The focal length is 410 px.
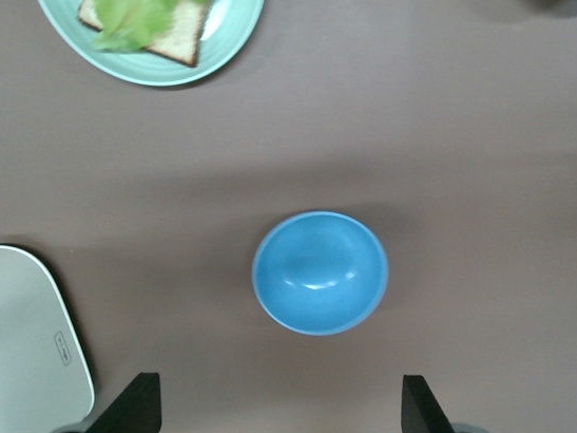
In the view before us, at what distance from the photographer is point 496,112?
1.366 ft

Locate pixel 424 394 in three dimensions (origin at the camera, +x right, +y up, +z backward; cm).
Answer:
(4.4, -5.8, -12.8)

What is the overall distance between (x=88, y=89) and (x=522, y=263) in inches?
19.87

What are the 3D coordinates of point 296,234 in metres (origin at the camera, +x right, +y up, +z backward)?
(0.010, -0.020, -0.436)

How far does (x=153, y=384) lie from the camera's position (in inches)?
5.73

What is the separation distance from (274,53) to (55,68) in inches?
8.21

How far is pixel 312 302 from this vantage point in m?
0.45

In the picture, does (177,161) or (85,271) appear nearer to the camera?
(177,161)

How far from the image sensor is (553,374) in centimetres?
50.7

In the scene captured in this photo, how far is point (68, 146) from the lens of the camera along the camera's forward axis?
42.1 centimetres

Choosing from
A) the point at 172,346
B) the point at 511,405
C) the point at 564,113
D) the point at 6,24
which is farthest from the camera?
the point at 511,405

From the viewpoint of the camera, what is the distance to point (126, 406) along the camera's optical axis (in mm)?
126

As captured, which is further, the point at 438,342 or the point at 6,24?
the point at 438,342

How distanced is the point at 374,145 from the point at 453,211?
11.7 cm

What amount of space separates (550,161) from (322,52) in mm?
273

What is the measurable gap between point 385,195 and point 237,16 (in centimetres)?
22.9

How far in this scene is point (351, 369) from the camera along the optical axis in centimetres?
50.0

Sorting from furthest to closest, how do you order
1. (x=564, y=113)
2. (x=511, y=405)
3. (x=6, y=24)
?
(x=511, y=405) > (x=564, y=113) > (x=6, y=24)

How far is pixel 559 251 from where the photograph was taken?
461 mm

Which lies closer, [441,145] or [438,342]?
[441,145]

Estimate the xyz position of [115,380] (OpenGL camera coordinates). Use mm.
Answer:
(-209, -199, -498)

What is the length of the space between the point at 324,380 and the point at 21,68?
46.7 centimetres

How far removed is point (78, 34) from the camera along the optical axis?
0.38 m
